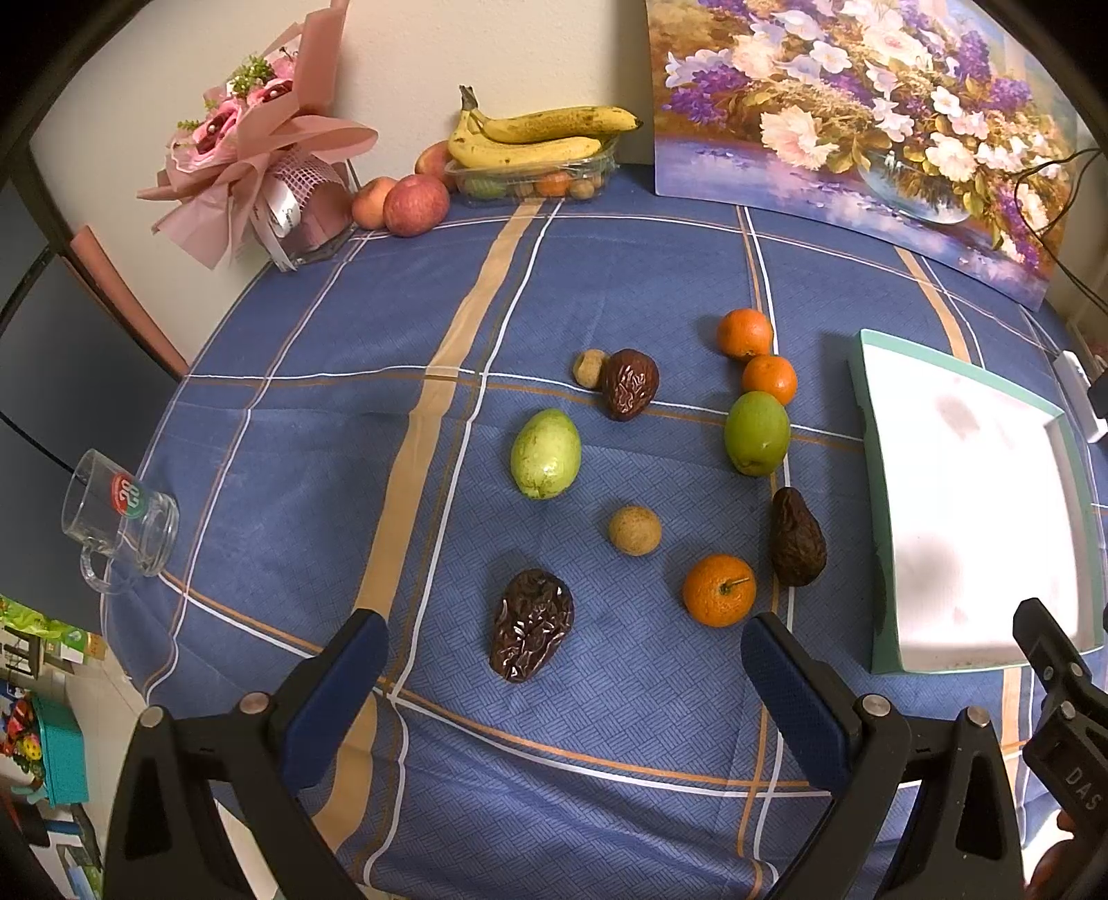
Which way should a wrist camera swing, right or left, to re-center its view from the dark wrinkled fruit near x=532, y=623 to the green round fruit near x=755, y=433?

Right.

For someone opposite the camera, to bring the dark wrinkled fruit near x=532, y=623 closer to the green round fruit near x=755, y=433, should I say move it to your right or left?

Left.

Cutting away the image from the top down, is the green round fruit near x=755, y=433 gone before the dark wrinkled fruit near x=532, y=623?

Yes.

